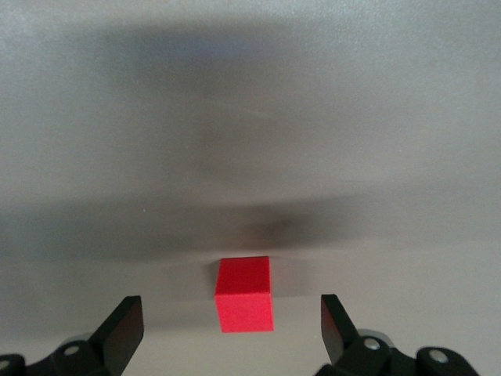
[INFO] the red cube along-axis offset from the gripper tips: 2 cm.
